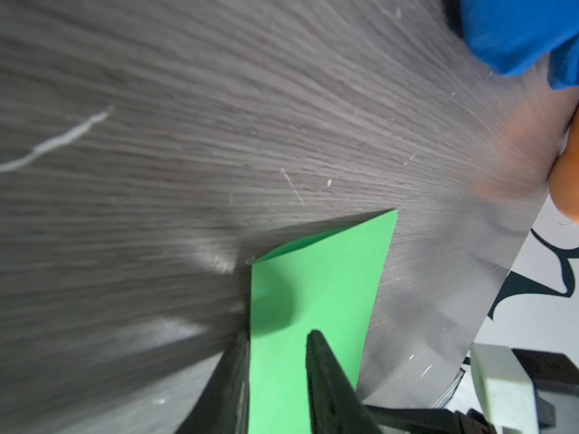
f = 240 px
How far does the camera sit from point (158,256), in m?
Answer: Its depth is about 0.068 metres.
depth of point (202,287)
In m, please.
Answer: The depth is 0.081 metres.
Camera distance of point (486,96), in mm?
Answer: Around 159 millimetres.
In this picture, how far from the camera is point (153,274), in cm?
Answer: Estimated at 6.9 centimetres.
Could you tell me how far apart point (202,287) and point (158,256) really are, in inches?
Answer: Roughly 0.8 inches.
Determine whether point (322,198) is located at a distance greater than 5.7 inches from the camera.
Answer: nope
